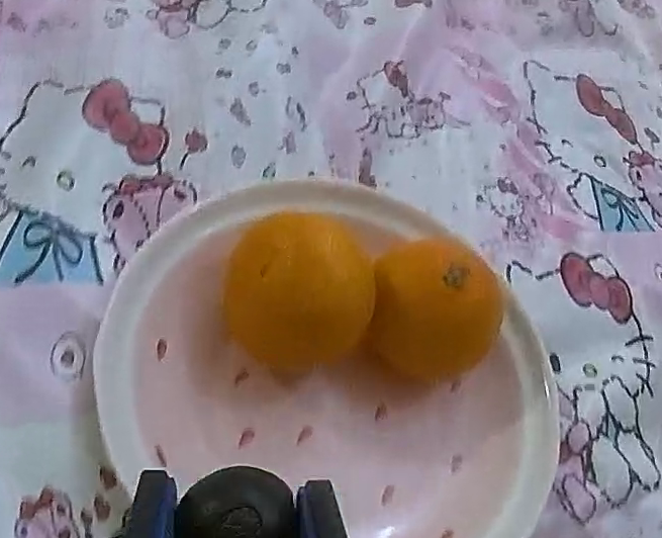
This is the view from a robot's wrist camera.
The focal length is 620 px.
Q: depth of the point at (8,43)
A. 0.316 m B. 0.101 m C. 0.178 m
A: A
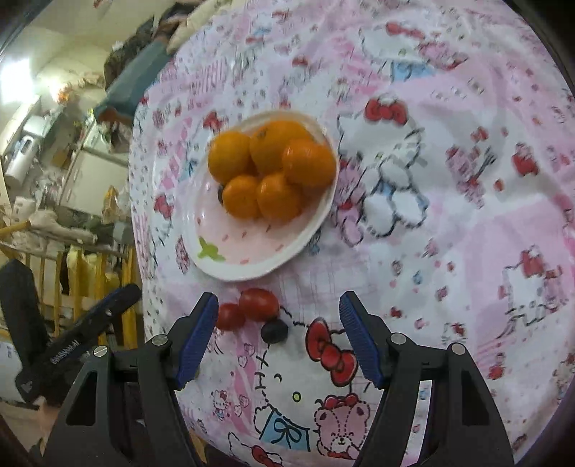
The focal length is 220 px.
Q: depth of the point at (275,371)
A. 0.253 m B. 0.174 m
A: B
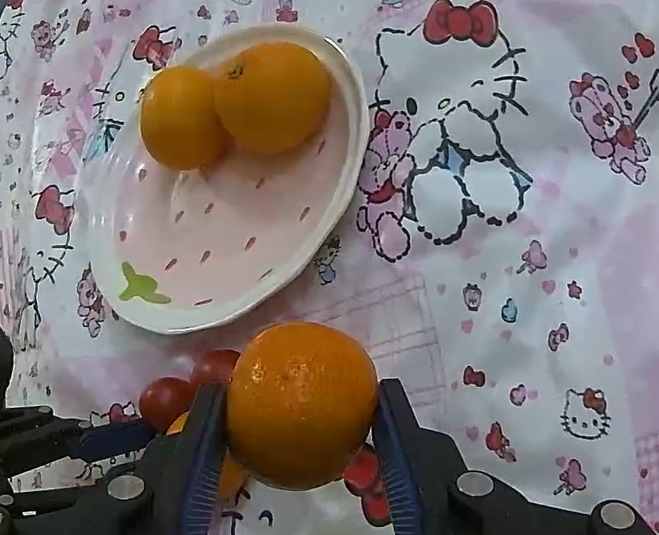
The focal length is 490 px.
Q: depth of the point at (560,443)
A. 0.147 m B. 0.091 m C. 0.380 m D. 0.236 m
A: A
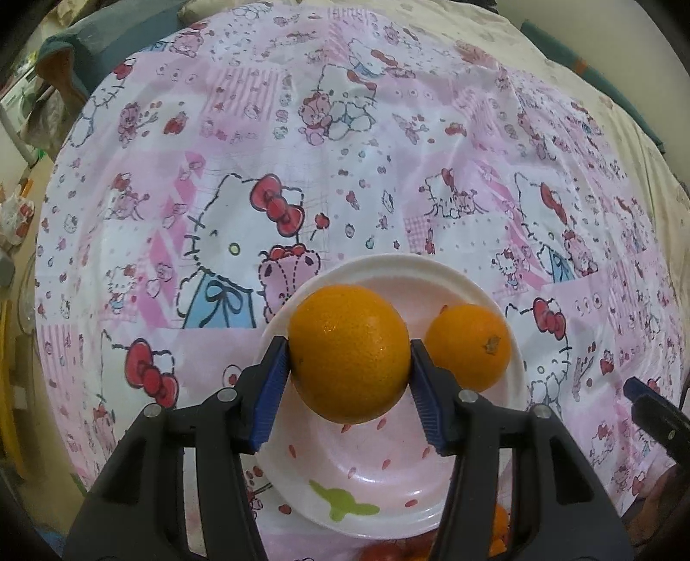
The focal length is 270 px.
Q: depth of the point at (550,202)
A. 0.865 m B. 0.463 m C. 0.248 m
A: C
